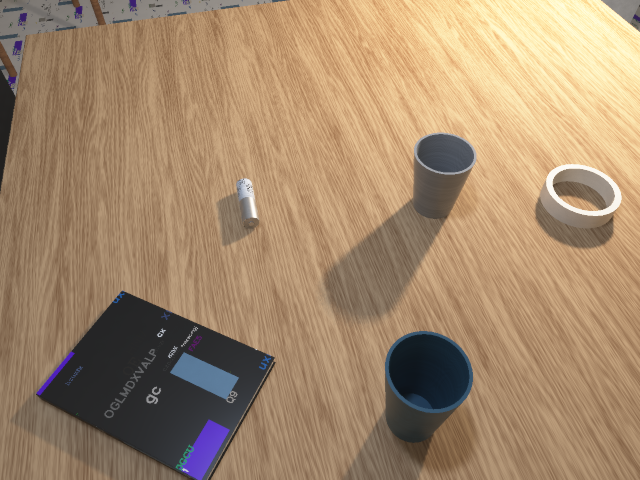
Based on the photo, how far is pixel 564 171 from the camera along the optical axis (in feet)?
2.26

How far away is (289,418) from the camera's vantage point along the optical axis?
504 millimetres

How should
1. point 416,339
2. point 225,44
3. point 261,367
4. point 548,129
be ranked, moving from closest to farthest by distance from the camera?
point 416,339, point 261,367, point 548,129, point 225,44

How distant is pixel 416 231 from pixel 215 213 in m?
0.26

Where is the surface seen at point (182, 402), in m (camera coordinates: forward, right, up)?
(0.501, -0.133, -0.157)

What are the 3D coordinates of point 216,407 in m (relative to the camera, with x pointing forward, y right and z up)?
(0.498, -0.099, -0.161)

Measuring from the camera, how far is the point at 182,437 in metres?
0.48

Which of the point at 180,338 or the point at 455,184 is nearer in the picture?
the point at 180,338

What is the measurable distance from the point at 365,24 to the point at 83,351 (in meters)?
0.74

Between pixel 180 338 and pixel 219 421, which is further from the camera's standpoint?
pixel 180 338

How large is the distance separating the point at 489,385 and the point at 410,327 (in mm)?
98

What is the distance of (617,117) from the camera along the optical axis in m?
0.79

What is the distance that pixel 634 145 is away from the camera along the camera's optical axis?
750 millimetres

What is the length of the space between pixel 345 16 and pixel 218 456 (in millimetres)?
813

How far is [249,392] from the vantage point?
0.51 metres

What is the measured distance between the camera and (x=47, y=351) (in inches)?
21.61

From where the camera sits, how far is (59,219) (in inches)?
26.16
